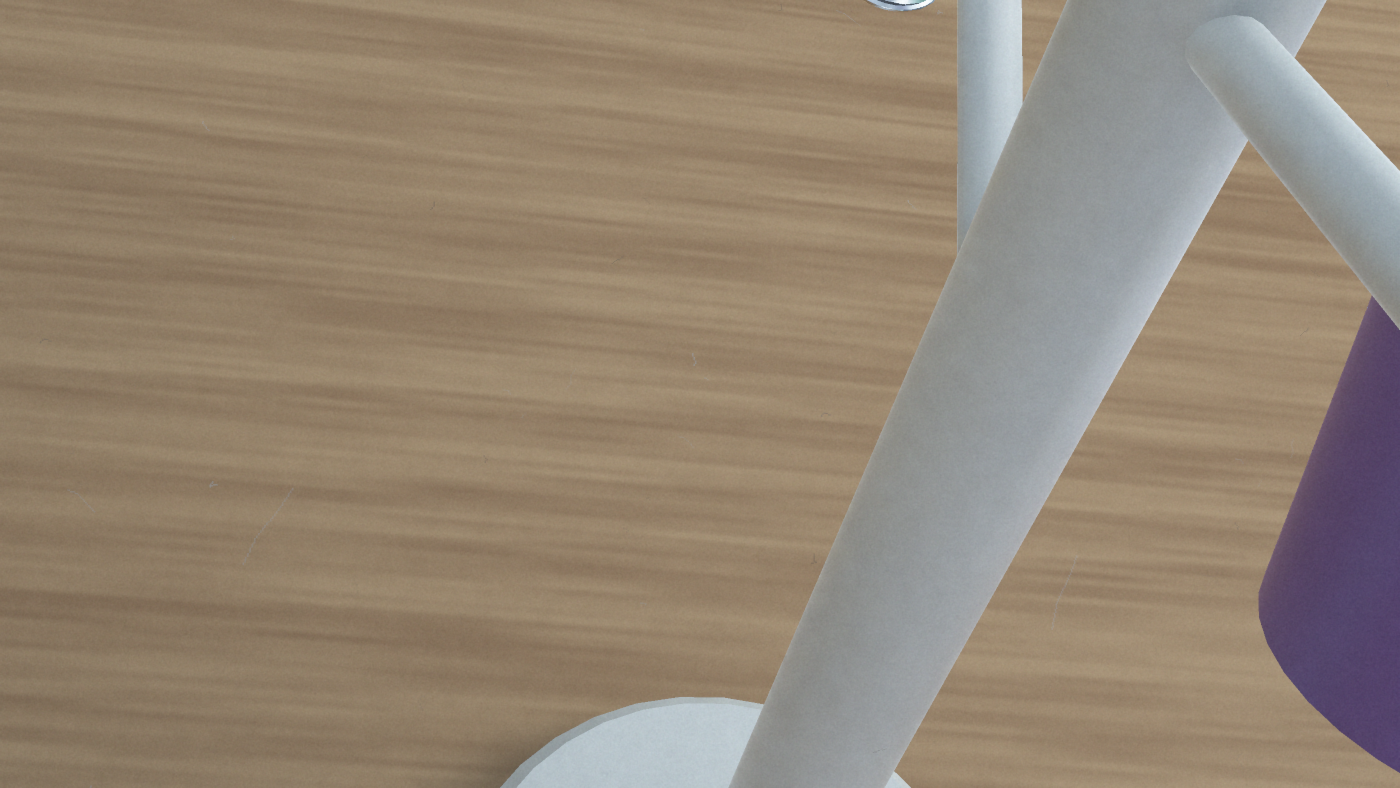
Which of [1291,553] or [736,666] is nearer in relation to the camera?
[1291,553]

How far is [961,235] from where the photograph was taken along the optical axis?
26.3 centimetres

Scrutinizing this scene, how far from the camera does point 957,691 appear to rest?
0.44 metres

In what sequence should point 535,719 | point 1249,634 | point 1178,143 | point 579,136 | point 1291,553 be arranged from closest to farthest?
point 1178,143 < point 1291,553 < point 535,719 < point 1249,634 < point 579,136

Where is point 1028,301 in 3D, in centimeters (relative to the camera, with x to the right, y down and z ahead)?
(3.5, -1.0, 22.5)

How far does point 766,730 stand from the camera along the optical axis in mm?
317

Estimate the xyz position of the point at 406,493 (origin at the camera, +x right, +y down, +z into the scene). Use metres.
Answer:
(-0.062, 0.021, 0.448)

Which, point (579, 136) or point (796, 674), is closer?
point (796, 674)

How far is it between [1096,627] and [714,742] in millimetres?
98

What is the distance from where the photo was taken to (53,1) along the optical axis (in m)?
0.51

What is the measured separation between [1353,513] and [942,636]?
56 mm

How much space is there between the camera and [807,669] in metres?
0.30

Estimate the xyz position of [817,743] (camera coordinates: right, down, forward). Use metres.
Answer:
(0.017, 0.050, 0.305)

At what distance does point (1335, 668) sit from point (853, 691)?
0.06 metres

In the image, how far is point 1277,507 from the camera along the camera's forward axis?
19.26 inches

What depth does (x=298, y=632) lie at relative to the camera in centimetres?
42.4

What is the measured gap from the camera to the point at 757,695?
435 mm

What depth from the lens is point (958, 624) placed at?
278 mm

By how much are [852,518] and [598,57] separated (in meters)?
0.28

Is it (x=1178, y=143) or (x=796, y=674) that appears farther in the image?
(x=796, y=674)

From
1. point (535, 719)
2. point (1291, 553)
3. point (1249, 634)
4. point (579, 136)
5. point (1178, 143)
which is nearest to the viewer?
point (1178, 143)

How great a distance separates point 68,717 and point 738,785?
0.14 m

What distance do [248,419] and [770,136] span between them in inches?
6.12
